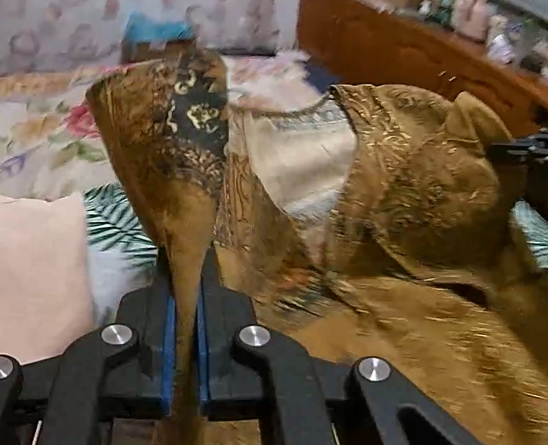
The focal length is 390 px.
Operator: Which object, the spot at <469, 45> or the spot at <135, 414>, has more distance to the camera?
Robot: spot at <469, 45>
Operator: Guess how far the spot at <398, 303> is from the lens. I need it in millimetres.
Robot: 313
Operator: Where along the depth axis is the spot at <421, 67>, counting from the camera, in millimetres?
Robot: 1499
